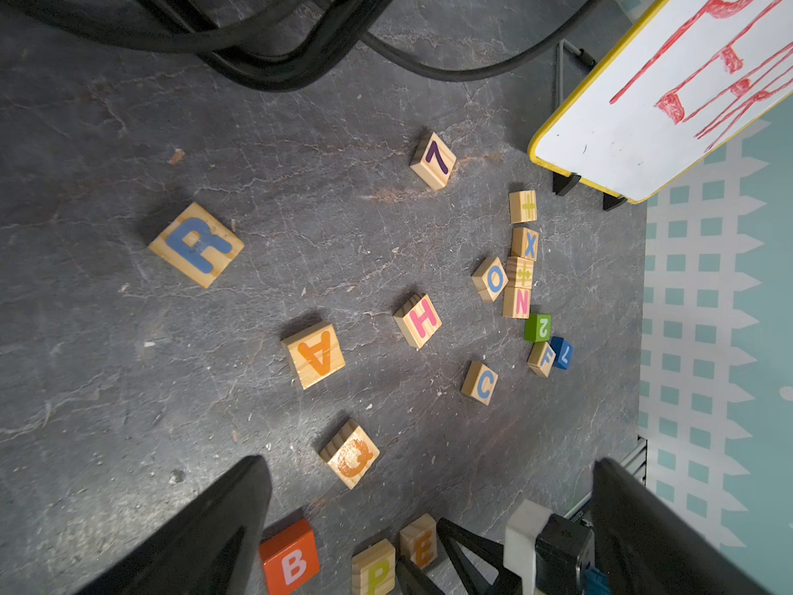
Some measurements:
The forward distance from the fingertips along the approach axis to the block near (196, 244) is 9.5 cm.
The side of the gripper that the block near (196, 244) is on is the left.
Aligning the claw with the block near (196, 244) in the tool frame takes 11.5 cm left and 3.2 cm up.
